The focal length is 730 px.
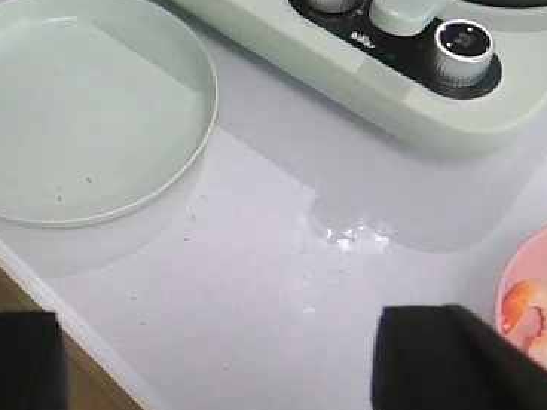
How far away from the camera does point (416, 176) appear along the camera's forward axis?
45.0cm

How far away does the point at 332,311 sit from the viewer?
40.0 cm

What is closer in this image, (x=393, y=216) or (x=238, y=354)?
(x=238, y=354)

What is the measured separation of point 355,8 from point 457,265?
0.519ft

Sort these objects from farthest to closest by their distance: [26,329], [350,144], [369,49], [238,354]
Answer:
[350,144], [369,49], [238,354], [26,329]

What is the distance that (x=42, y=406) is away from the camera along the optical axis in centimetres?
9.6

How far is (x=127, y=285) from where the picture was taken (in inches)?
15.46

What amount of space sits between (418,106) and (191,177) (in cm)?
13.6

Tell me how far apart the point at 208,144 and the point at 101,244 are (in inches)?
3.64

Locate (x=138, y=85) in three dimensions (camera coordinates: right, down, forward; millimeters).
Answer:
(-86, -77, 462)

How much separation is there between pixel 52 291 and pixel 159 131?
0.388ft

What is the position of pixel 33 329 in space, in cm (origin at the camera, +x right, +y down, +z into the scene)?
(-3.4, 1.8, 10.3)

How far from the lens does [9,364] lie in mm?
95

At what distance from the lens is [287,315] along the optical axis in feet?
1.296

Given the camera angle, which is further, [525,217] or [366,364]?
[525,217]

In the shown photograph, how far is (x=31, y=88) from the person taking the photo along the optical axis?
45.4 cm

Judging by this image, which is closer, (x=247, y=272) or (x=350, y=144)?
(x=247, y=272)

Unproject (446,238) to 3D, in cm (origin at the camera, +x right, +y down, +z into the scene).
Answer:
(9.8, 1.9, 43.0)

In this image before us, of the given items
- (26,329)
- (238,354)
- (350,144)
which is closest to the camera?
(26,329)

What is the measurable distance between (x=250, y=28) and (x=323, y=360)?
0.198 m

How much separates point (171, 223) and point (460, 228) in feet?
0.542

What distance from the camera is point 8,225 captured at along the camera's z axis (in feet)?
1.325

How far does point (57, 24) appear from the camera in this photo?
485mm
